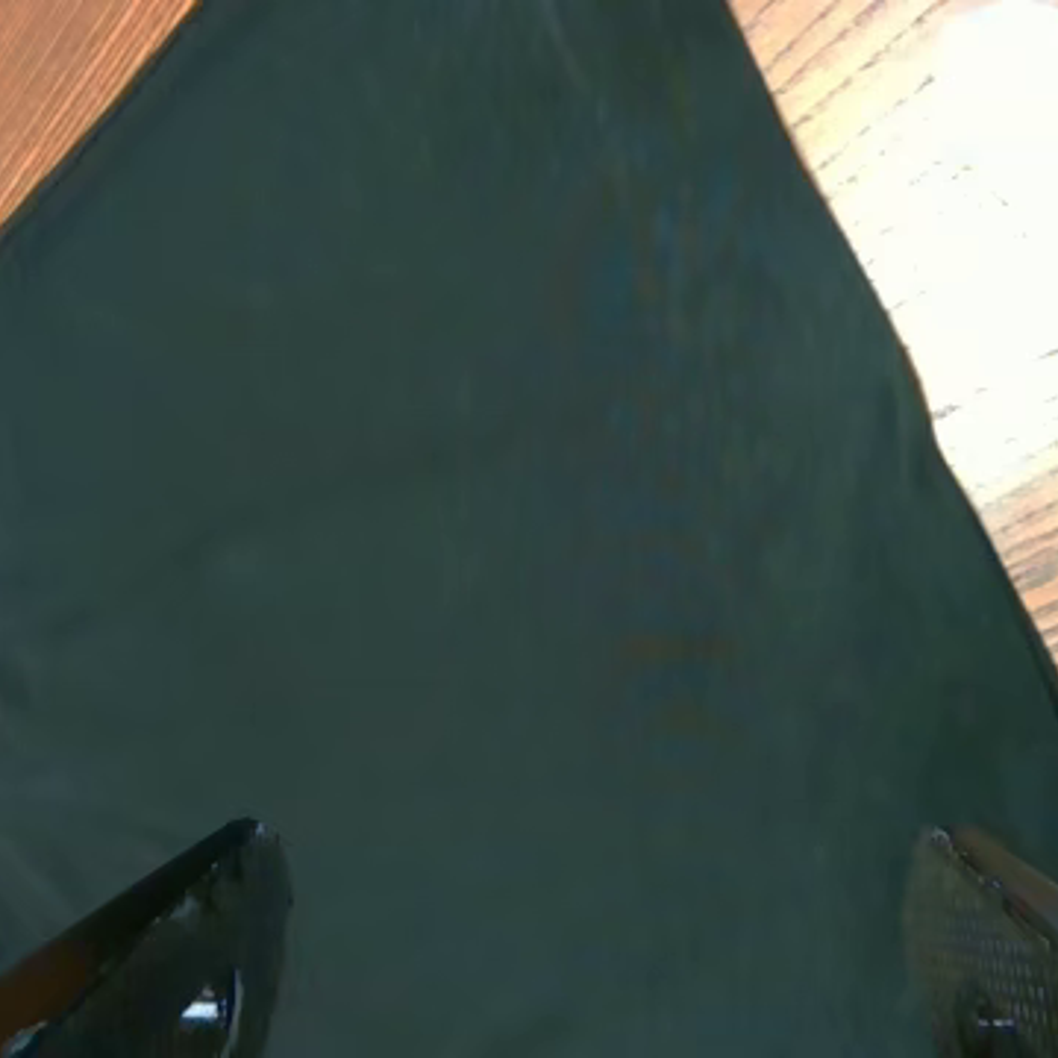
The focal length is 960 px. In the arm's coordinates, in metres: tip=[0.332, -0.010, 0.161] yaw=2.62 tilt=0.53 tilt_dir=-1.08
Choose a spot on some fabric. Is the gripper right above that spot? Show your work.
Fabric: pixel (377, 512)
Going straight down, the gripper lands at: (893, 570)
Gap right in the picture ≈ -0.170 m
Gap up in the picture ≈ 0.003 m
Picture right, in the arm's axes = (cos(yaw), sin(yaw)) = (cos(2.62), sin(2.62)) = (-0.867, 0.498)
Picture up, in the arm's axes = (-sin(yaw), cos(yaw)) = (-0.498, -0.867)
Move = gap right × picture right + gap up × picture up = -0.170 × (-0.867, 0.498) + 0.003 × (-0.498, -0.867) = (0.146, -0.087) m
Goal = tip + move = (0.332, -0.010) + (0.146, -0.087) = (0.478, -0.097) m
Distance to move = √(0.146² + (-0.087)²) = 0.170 m
Lined up (within 0.02 m)? 0.170 ≥ 0.02, so no
